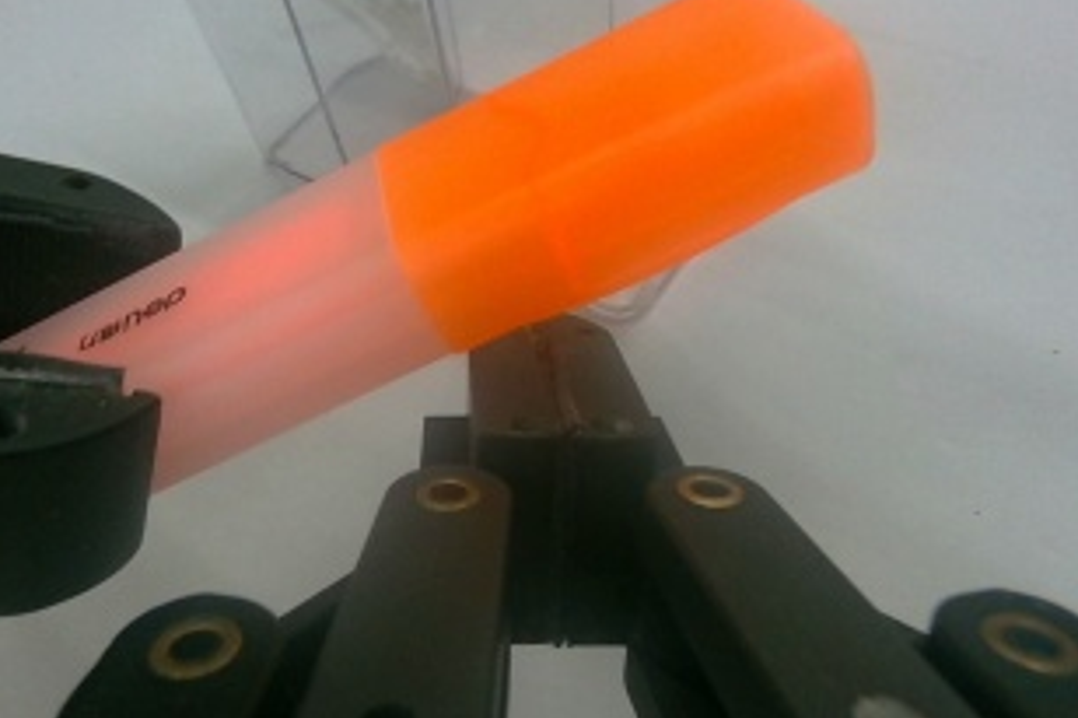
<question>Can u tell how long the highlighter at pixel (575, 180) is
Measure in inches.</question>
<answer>Around 2.3 inches</answer>
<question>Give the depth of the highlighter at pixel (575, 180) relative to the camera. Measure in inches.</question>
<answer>Around 2.2 inches</answer>
